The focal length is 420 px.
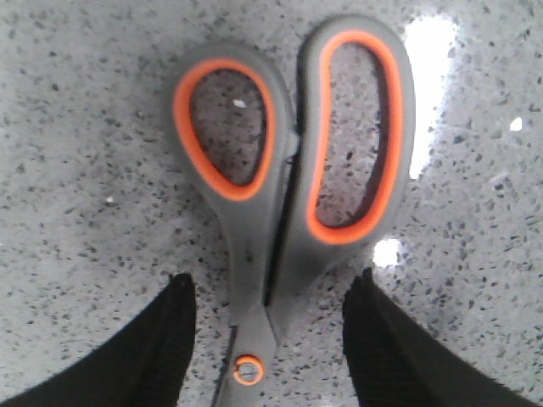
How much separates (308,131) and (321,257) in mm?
41

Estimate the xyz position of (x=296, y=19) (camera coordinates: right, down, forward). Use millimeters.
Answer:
(8, -52, 130)

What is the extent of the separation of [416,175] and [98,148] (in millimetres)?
107

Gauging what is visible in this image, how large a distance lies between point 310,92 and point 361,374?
0.077 meters

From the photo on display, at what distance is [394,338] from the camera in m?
0.082

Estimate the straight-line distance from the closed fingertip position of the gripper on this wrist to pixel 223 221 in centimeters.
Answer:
3.2

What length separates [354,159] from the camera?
13.8 centimetres

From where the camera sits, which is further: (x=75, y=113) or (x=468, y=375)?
(x=75, y=113)

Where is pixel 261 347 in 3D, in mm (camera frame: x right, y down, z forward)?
(-4, 56, 146)

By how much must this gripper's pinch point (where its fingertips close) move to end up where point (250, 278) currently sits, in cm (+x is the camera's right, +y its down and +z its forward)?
(-0.7, -0.3, 2.2)

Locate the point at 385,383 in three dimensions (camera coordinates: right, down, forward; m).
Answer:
(0.022, 0.039, 0.083)

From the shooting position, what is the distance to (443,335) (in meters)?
0.149

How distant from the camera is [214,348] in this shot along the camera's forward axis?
0.513 feet

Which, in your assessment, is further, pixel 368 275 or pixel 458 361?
pixel 368 275

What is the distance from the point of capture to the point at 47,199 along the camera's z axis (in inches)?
5.83

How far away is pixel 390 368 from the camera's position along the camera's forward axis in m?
0.081

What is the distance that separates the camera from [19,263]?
0.505 feet

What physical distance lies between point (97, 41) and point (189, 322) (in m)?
0.093

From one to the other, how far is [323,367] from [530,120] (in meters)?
0.109

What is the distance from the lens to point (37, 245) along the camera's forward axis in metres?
0.152

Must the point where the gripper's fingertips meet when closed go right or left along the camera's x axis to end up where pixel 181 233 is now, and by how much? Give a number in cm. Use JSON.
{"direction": "left", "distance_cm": 3.1}

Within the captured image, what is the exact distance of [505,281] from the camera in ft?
0.469

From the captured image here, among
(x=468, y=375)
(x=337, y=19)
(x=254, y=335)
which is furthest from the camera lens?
(x=254, y=335)

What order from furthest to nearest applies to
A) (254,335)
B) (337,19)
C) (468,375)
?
(254,335), (337,19), (468,375)

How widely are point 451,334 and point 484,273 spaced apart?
2.5 cm

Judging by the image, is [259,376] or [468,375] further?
[259,376]

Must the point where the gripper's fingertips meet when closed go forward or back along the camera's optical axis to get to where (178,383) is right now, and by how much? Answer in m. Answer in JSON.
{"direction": "back", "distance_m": 0.019}
